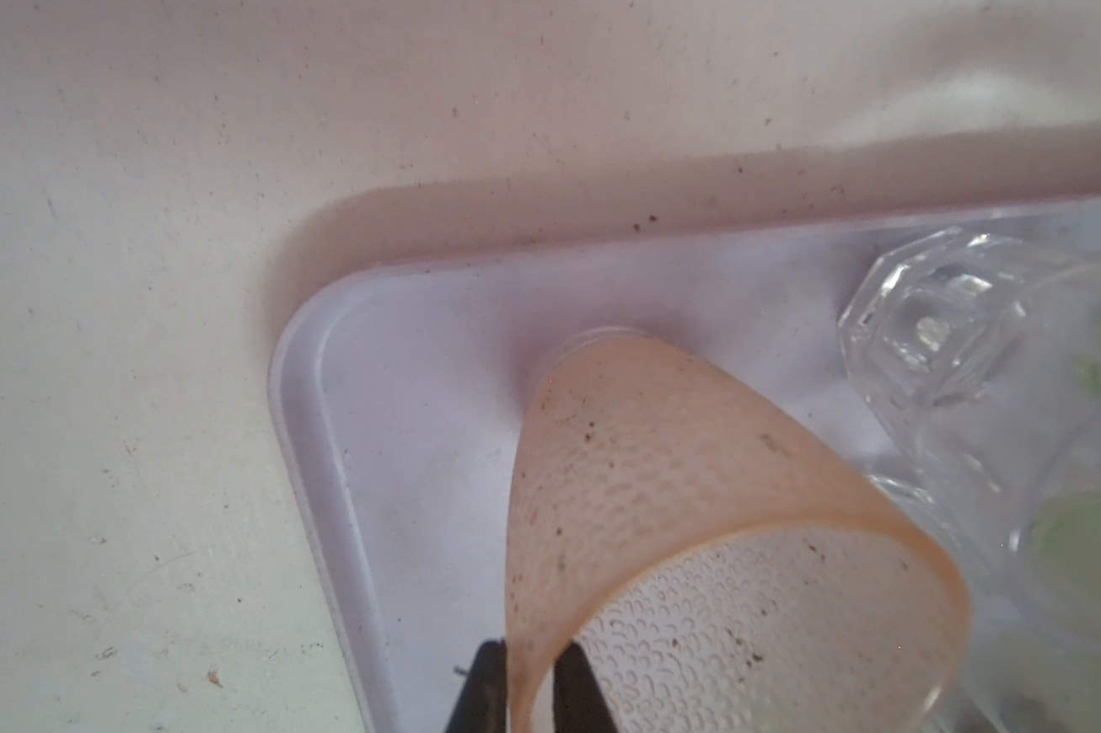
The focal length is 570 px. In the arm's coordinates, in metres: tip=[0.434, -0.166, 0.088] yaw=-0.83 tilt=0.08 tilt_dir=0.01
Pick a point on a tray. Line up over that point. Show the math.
Tray: at (410, 355)
Where the gripper would land: (508, 444)
Error right in the picture ≈ -0.025 m
Error up in the picture ≈ 0.028 m
Picture right, in the arm's axes = (cos(yaw), sin(yaw)) = (cos(-0.83), sin(-0.83)) = (0.675, -0.738)
Picture up, in the arm's axes = (-sin(yaw), cos(yaw)) = (0.738, 0.675)
Move = error right * picture right + error up * picture up = -0.025 * (0.675, -0.738) + 0.028 * (0.738, 0.675) = (0.004, 0.037) m
Goal = tip + move = (0.434, -0.166) + (0.004, 0.037) = (0.438, -0.129) m
Distance to move = sqrt(0.004^2 + 0.037^2) = 0.037 m
Lined up before moving (within 0.02 m)? 0.037 >= 0.02, so no
